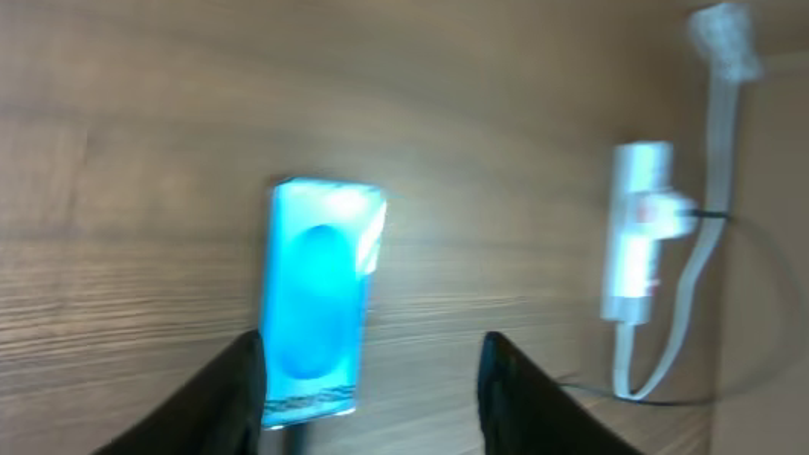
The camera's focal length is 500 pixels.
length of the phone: 0.14 meters.
